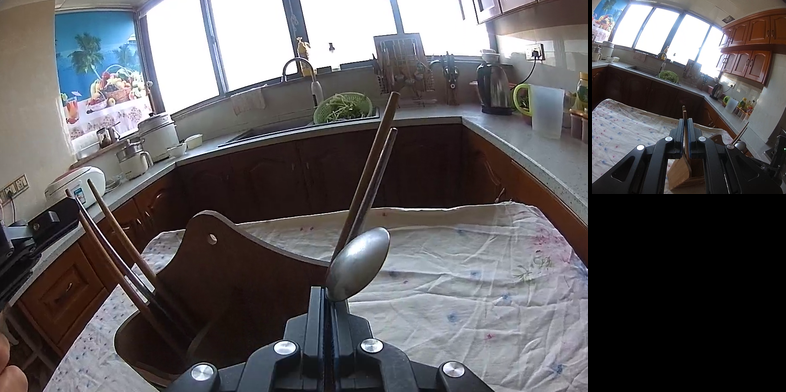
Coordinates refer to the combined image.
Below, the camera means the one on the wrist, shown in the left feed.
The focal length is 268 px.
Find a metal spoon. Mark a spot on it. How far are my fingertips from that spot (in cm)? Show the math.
Where the fingertips would meet: at (325, 299), depth ≈ 12.9 cm
Metal spoon: at (361, 262), depth ≈ 10.4 cm
Ahead = object depth − fingertip depth = 10.4 − 12.9 = -2.5 cm
Right of the fingertips ≈ 1.4 cm
Down from the fingertips ≈ -2.2 cm
Distance = √(ahead² + right² + down²) = √((-2.5)² + 1.4² + (-2.2)²) = 3.6 cm
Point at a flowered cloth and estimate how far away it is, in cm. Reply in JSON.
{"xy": [491, 296], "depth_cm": 25.5}
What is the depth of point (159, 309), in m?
0.16
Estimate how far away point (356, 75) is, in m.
1.38
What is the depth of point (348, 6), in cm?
130.2
